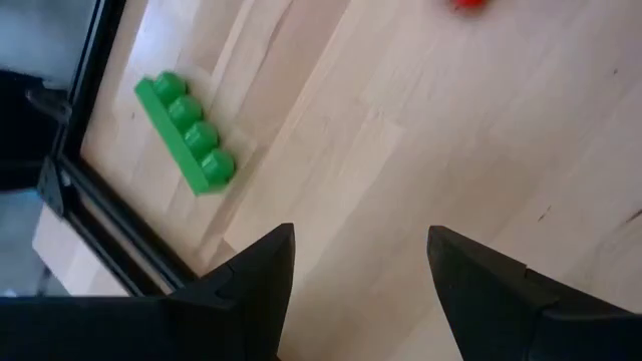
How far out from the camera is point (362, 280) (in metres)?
0.274

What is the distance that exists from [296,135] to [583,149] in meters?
0.207

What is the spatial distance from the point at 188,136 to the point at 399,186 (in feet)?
0.641

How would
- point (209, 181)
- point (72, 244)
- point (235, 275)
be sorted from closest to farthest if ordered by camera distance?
point (235, 275) → point (209, 181) → point (72, 244)

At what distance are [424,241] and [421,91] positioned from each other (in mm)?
113

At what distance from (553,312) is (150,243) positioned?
0.393 metres

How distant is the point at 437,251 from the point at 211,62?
0.293 meters

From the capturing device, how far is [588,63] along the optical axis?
0.200m

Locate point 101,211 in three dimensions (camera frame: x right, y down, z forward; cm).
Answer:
(-27.0, 3.3, 39.2)

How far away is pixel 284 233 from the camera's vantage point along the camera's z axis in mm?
96

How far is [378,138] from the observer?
257 mm

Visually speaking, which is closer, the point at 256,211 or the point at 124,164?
the point at 256,211

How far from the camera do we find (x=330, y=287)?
0.943ft

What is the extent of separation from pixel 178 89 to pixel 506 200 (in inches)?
11.88

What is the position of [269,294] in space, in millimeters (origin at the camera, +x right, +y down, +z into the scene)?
(-13, 26, 77)

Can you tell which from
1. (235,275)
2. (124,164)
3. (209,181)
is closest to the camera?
(235,275)

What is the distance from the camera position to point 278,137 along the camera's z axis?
0.292m

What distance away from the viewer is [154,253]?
1.179ft

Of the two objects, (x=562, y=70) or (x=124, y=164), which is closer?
(x=562, y=70)

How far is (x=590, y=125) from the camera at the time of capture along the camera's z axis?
0.203 m

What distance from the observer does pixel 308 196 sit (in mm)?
286

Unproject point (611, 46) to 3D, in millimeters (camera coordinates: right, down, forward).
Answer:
(175, -83, 195)

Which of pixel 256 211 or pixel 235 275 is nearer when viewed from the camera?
pixel 235 275
